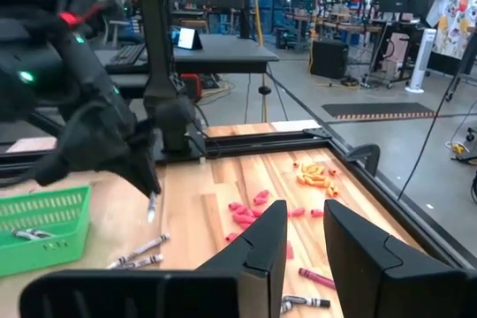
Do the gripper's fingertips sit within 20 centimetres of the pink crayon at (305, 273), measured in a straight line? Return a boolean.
False

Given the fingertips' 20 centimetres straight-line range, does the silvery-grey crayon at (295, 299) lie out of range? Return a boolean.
True

